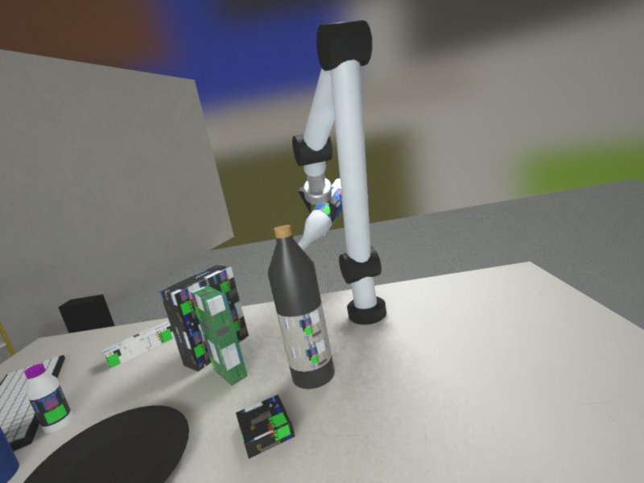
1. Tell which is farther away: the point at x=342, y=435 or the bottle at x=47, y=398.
the bottle at x=47, y=398
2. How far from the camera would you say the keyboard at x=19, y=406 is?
768mm
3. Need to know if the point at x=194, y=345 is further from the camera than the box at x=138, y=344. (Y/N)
N
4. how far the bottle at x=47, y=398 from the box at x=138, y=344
249mm
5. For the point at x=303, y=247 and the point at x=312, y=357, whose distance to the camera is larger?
the point at x=303, y=247
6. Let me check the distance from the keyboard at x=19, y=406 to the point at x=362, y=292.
794mm
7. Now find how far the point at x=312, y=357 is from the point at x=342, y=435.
145mm
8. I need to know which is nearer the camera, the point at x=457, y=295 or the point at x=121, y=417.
the point at x=121, y=417
